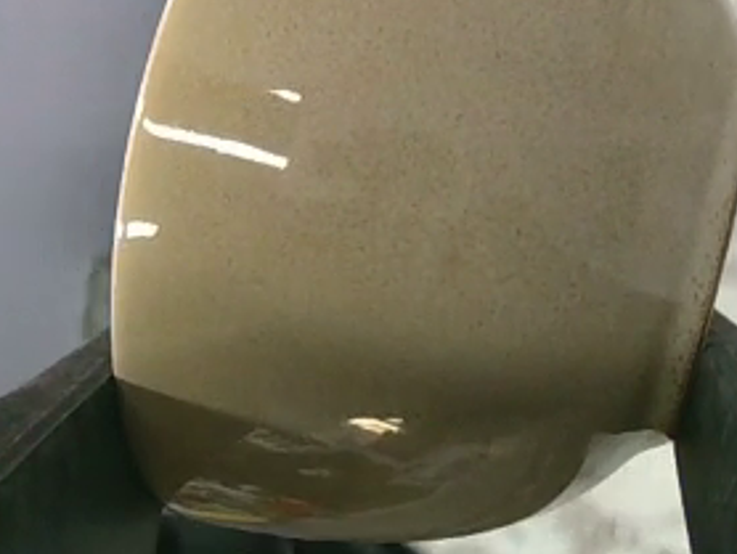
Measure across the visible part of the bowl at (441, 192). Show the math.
Real size ≈ 6.8 cm
Edge pixels: (139, 104), (726, 251)
Size in the image = √((726 − 139)² + (251 − 104)²) = 605 px
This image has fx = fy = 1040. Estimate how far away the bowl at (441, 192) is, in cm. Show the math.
Distance from the camera = focal length × real size ÷ size in the image = 1040 × 6.8 ÷ 605 = 11.7 cm
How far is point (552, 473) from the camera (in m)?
0.122
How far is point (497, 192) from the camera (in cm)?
10.8
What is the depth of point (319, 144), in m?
0.104
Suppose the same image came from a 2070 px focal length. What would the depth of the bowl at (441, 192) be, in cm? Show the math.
Distance from the camera = focal length × real size ÷ size in the image = 2070 × 6.8 ÷ 605 = 23.3 cm
